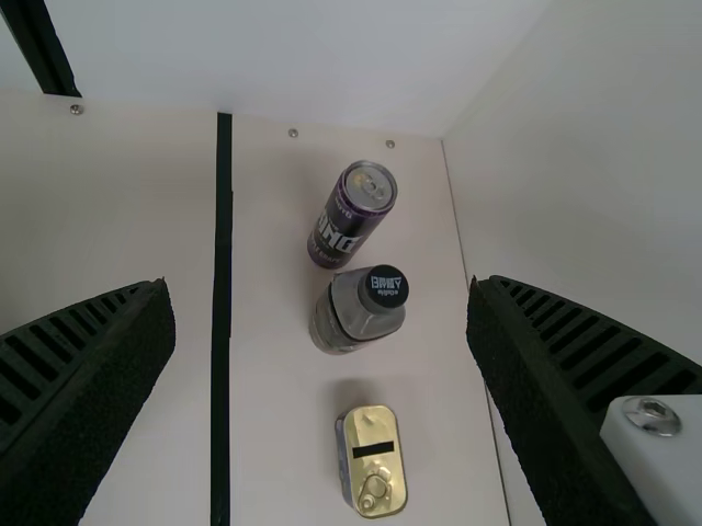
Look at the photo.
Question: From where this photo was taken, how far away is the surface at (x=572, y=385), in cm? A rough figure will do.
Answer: 7 centimetres.

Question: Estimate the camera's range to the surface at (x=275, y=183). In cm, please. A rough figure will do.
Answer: 54 centimetres.

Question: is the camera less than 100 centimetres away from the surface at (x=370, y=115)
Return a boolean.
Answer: True

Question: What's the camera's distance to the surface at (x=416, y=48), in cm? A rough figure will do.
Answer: 49 centimetres.

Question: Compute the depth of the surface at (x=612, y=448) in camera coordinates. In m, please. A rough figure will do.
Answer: 0.06 metres.

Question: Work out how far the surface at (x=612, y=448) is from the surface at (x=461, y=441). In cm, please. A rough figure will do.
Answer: 48 centimetres.

